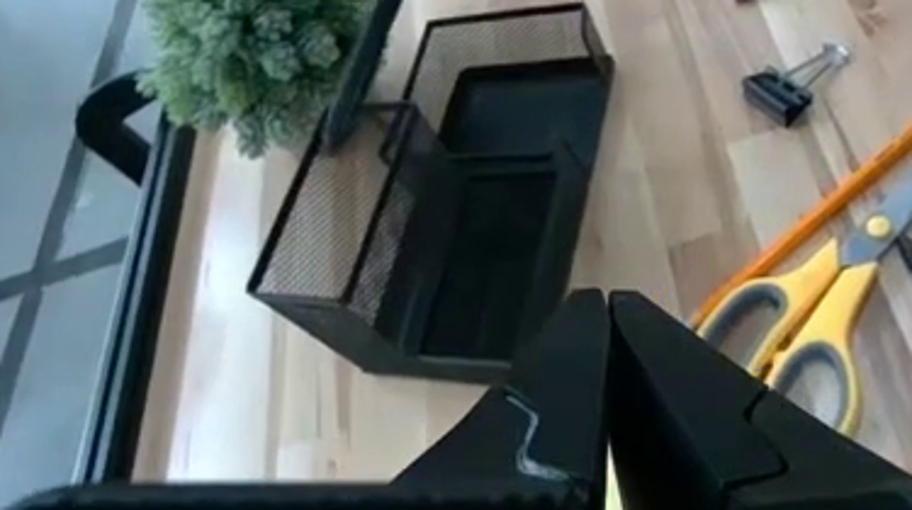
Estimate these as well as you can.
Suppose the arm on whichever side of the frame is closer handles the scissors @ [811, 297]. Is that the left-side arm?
no
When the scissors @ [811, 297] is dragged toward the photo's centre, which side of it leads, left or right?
left
